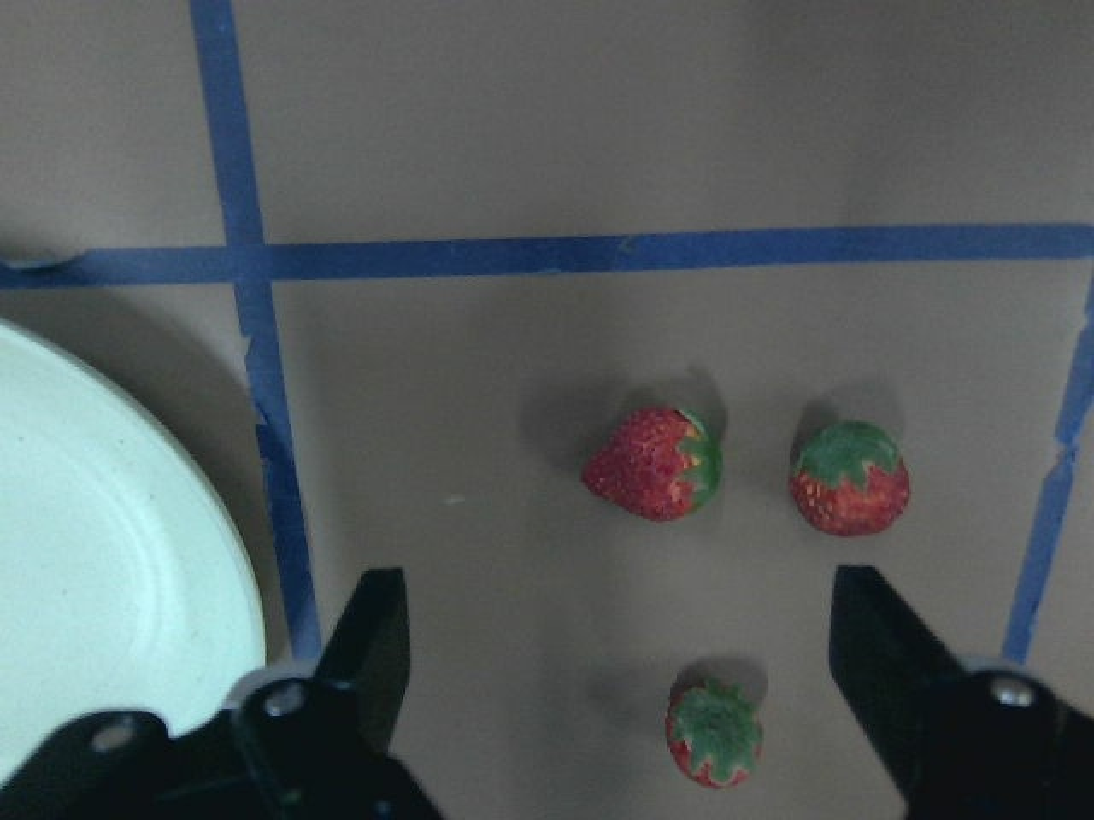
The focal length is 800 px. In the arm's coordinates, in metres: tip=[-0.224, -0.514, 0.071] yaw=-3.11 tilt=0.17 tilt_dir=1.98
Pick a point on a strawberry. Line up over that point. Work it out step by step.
Strawberry: pixel (658, 468)
Spot straight below the gripper: (590, 457)
Offset right in the picture ≈ 0.017 m
Offset up in the picture ≈ 0.002 m
Picture right, in the arm's axes = (cos(yaw), sin(yaw)) = (cos(-3.11), sin(-3.11)) = (-1.000, -0.032)
Picture up, in the arm's axes = (-sin(yaw), cos(yaw)) = (0.032, -1.000)
Move = offset right × picture right + offset up × picture up = 0.017 × (-1.000, -0.032) + 0.002 × (0.032, -1.000) = (-0.017, -0.003) m
New position = tip + move = (-0.224, -0.514) + (-0.017, -0.003) = (-0.241, -0.517) m
Length of the move = √((-0.017)² + (-0.003)²) = 0.017 m
Lined up already (within 0.02 m)? 0.017 < 0.02, so yes
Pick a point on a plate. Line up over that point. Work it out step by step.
Plate: pixel (130, 610)
Spot straight below the gripper: (590, 457)
Offset right in the picture ≈ -0.137 m
Offset up in the picture ≈ -0.046 m
Picture right, in the arm's axes = (cos(yaw), sin(yaw)) = (cos(-3.11), sin(-3.11)) = (-1.000, -0.032)
Picture up, in the arm's axes = (-sin(yaw), cos(yaw)) = (0.032, -1.000)
Move = offset right × picture right + offset up × picture up = -0.137 × (-1.000, -0.032) + (-0.046) × (0.032, -1.000) = (0.136, 0.050) m
New position = tip + move = (-0.224, -0.514) + (0.136, 0.050) = (-0.088, -0.464) m
Length of the move = √(0.136² + 0.050²) = 0.145 m
Lined up already (within 0.02 m)? 0.145 ≥ 0.02, so no
